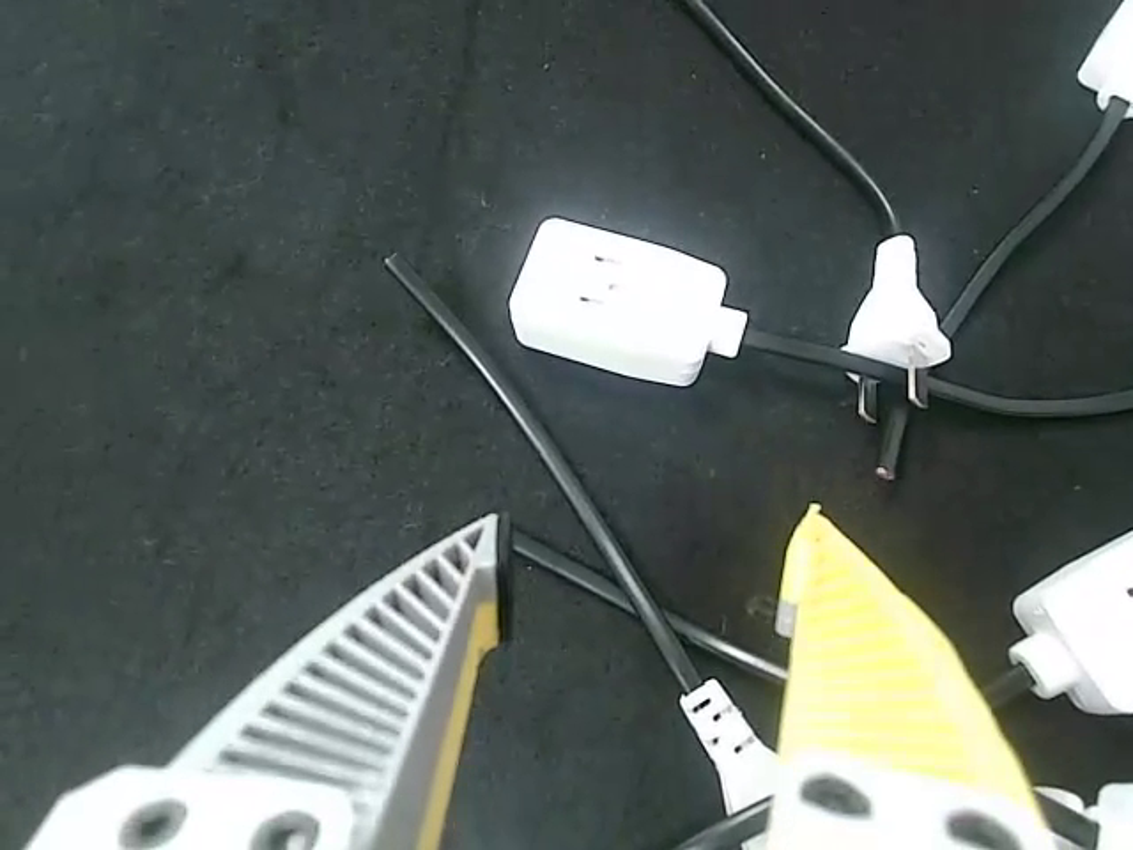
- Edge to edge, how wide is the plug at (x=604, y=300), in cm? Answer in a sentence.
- In reality, the plug at (x=604, y=300) is 3.2 cm wide.
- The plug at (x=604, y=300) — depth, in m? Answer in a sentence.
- Relative to the camera, the plug at (x=604, y=300) sits at a depth of 0.194 m.
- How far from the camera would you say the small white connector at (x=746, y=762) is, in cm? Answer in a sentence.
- The small white connector at (x=746, y=762) sits 16.4 cm from the camera.
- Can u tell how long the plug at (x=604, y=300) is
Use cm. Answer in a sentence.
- Along its longest axis, the plug at (x=604, y=300) measures 5.6 cm.
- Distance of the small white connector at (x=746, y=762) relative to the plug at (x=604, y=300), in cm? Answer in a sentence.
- distance from the plug at (x=604, y=300) to the small white connector at (x=746, y=762) is roughly 10.6 cm
